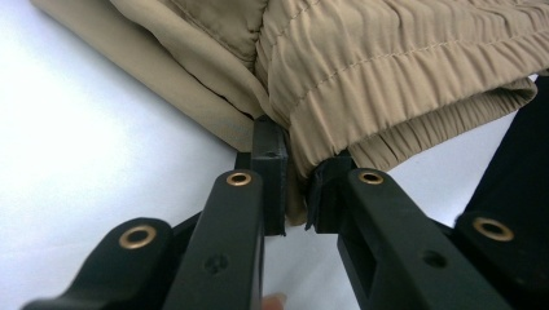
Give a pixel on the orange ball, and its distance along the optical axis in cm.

not found

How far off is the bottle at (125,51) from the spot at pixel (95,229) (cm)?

bottle not visible

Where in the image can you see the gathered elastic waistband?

(400,78)

